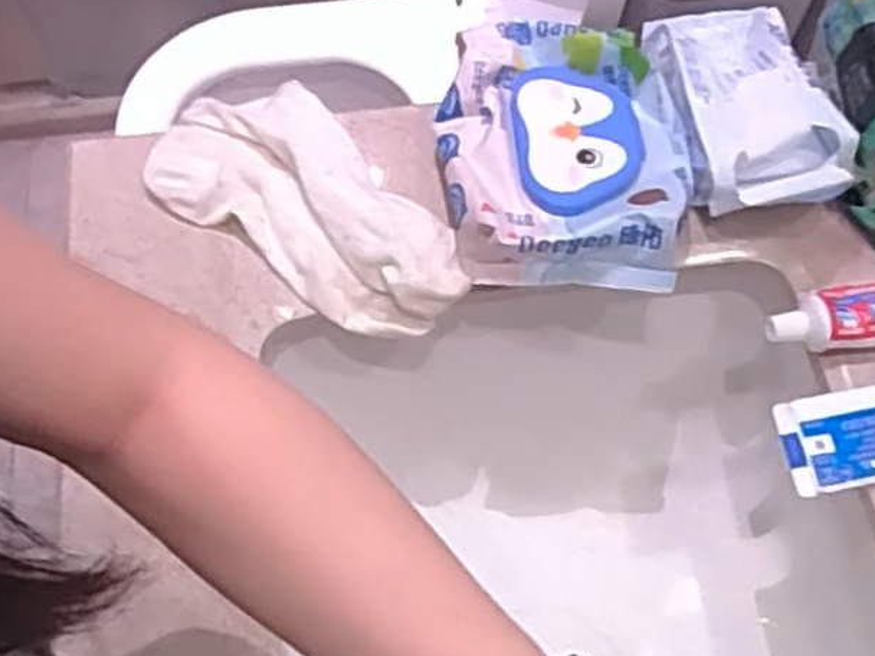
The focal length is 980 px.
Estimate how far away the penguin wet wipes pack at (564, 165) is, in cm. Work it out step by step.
Opposite edges: (523, 4), (523, 286)
True size ≈ 16.0 cm
Size in pixels = 286 − 4 = 282 px
Distance from the camera = focal length × true size ÷ size in pixels = 980 × 16.0 ÷ 282 = 55.6 cm
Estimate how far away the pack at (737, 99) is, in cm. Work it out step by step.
Opposite edges: (721, 11), (790, 205)
True size ≈ 12.2 cm
Size in pixels = √((790 − 721)² + (205 − 11)²) = 206 px
Distance from the camera = focal length × true size ÷ size in pixels = 980 × 12.2 ÷ 206 = 58.0 cm
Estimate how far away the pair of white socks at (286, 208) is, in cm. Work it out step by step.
Opposite edges: (184, 110), (435, 324)
True size ≈ 18.8 cm
Size in pixels = √((435 − 184)² + (324 − 110)²) = 330 px
Distance from the camera = focal length × true size ÷ size in pixels = 980 × 18.8 ÷ 330 = 55.8 cm
